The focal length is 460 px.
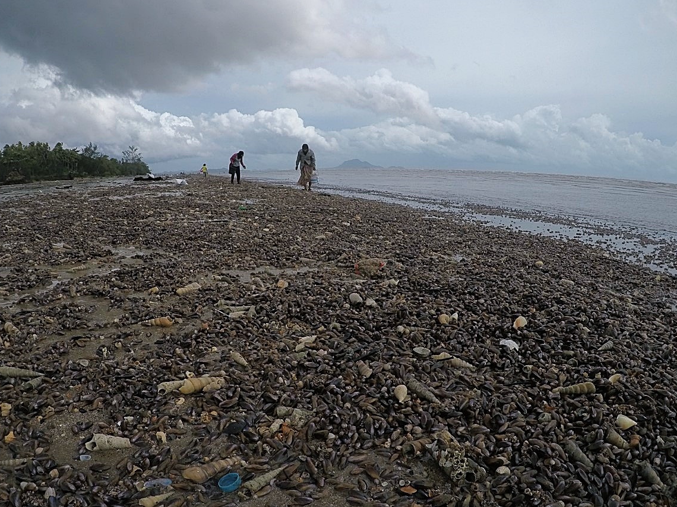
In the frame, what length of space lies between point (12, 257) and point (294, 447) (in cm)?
922

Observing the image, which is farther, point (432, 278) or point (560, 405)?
point (432, 278)

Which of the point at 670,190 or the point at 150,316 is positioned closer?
the point at 150,316

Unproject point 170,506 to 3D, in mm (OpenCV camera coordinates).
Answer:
(-1326, 1999, 3518)

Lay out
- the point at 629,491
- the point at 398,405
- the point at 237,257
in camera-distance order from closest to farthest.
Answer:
the point at 629,491 → the point at 398,405 → the point at 237,257

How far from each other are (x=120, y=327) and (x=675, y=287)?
459 inches

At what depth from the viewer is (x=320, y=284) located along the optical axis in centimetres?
887

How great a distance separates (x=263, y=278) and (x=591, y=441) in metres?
6.30

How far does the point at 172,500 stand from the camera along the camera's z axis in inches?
141

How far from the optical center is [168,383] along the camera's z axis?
5.03 meters

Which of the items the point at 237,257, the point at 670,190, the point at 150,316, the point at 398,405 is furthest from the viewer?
the point at 670,190

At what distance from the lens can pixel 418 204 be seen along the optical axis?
92.3ft

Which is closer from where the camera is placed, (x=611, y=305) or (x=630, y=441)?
(x=630, y=441)

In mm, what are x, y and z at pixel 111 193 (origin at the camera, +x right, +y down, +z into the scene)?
(-13827, -3651, 26914)

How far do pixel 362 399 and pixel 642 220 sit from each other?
24.4 metres

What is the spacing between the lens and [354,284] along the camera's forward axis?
29.8ft

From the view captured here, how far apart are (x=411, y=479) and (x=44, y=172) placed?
185ft

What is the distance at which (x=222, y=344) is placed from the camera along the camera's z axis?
6193 millimetres

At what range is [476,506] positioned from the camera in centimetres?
374

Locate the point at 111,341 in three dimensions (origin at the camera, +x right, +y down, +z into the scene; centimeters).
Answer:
(-315, 123, 612)

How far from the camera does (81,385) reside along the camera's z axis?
502 cm

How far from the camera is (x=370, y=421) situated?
4688 millimetres

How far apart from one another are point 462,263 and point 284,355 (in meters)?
6.54
